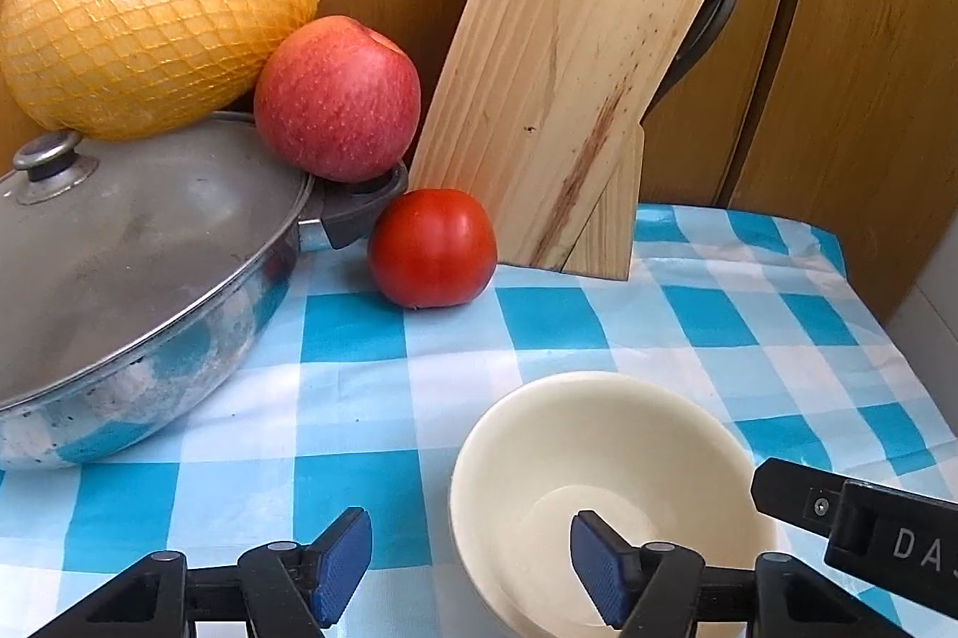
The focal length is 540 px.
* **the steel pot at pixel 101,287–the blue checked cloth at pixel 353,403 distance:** 0.175 meters.
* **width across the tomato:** 0.068 meters.
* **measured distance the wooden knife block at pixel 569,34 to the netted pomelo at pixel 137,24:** 0.203 meters.
